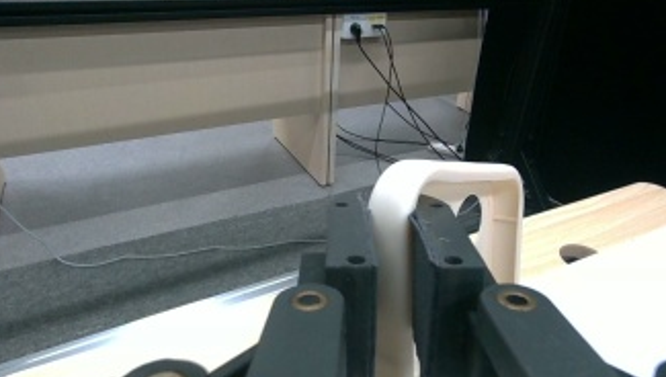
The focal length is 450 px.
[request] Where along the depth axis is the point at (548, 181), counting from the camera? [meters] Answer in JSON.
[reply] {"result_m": 1.401}
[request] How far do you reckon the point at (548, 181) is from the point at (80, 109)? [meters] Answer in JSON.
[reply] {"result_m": 1.430}
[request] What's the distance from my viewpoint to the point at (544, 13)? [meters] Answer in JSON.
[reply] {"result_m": 1.218}
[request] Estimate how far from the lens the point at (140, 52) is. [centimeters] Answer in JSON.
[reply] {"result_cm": 128.9}
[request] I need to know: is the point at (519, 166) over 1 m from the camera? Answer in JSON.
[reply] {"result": true}
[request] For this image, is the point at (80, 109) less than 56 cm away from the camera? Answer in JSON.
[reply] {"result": false}
